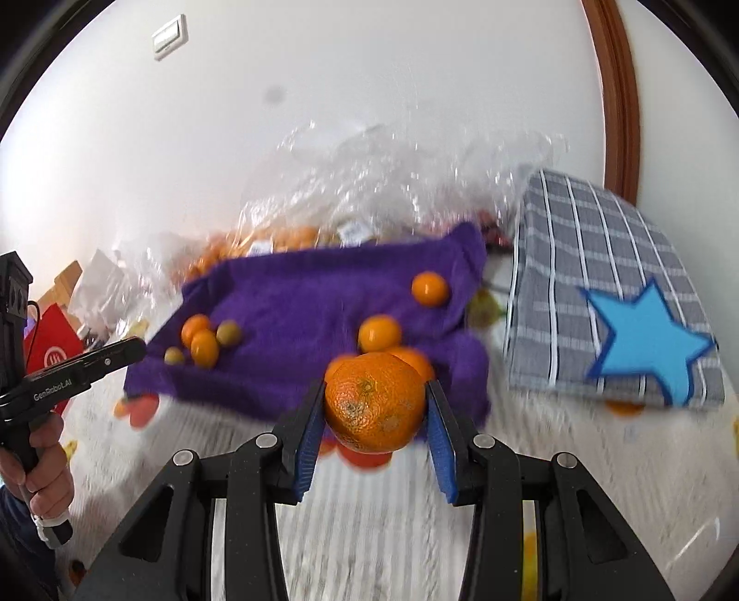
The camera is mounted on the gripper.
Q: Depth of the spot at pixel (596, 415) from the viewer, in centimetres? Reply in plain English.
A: From the viewpoint of this photo, the spot at pixel (596, 415) is 14.9 cm away.
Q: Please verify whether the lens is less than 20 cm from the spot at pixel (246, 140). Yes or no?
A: no
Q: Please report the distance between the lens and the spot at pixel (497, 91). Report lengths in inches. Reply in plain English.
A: The estimated depth of the spot at pixel (497, 91) from the camera is 12.8 in.
